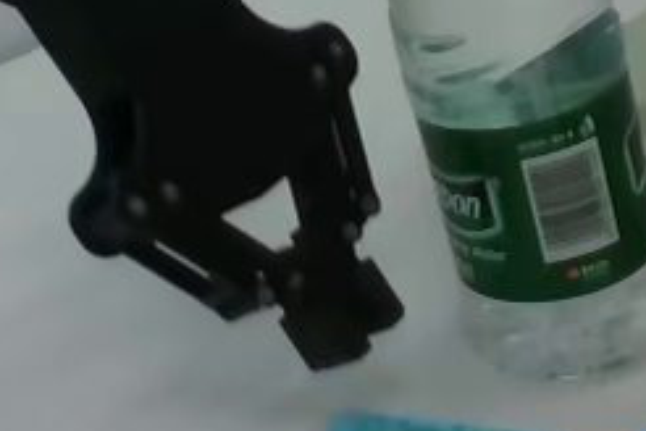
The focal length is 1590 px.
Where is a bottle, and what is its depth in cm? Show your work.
Location: (508, 30)
Endpoints: (404, 79), (621, 27)
Size in the image = sqrt((621 - 404)^2 + (79 - 27)^2) = 223 px
True size: about 5.7 cm
Distance = focal length * true size / size in the image = 1590 * 5.7 / 223 = 40.6 cm
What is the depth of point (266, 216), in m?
0.60
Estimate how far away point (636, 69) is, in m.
0.51
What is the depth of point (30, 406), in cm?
51.6
